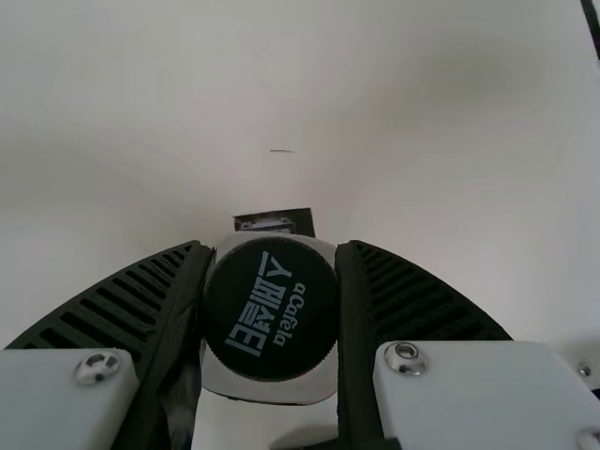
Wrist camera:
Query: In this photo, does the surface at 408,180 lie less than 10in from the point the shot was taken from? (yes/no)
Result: No.
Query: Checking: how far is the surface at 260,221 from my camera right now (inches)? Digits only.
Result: 12.9
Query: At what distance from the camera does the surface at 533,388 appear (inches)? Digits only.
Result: 2.4
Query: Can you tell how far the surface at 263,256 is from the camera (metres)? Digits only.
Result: 0.101
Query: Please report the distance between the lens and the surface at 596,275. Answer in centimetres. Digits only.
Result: 38.1
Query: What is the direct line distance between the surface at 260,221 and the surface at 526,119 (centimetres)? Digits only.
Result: 31.6
